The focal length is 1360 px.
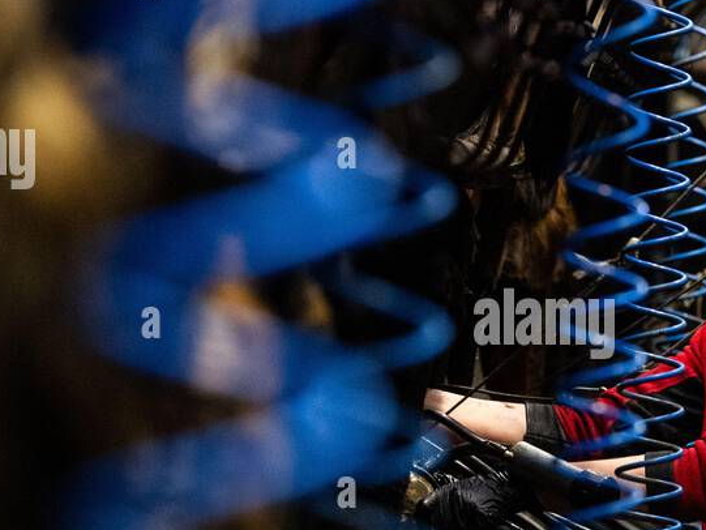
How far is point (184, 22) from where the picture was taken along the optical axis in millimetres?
1482

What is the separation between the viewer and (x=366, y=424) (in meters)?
2.56

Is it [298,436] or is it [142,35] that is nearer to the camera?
[142,35]

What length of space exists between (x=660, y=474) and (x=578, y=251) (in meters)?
1.77

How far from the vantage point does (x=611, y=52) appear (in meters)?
3.51

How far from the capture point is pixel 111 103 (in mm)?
1399

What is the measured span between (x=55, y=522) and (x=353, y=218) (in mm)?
693

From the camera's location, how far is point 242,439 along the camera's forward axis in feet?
5.29

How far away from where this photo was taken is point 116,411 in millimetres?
1431

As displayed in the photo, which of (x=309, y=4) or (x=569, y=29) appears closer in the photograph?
(x=309, y=4)

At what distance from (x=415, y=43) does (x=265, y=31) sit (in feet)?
1.63

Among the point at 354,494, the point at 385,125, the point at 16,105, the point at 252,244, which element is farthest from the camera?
the point at 354,494

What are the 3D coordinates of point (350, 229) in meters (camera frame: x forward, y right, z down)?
(1.93, 0.00, -0.05)

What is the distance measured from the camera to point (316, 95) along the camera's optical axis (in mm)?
1841

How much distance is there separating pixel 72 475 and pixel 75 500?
25mm

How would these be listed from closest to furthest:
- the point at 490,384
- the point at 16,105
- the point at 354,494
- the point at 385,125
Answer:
the point at 16,105 < the point at 385,125 < the point at 354,494 < the point at 490,384

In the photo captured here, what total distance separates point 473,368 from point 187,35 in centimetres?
248

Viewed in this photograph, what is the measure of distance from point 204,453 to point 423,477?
1.79m

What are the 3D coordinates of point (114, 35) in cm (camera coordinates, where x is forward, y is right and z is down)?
(141, -23, -22)

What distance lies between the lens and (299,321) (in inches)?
70.4

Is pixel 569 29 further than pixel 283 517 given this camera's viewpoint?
Yes

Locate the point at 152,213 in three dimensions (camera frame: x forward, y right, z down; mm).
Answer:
(1478, -208, -52)

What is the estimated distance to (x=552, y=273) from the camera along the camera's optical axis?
453 centimetres
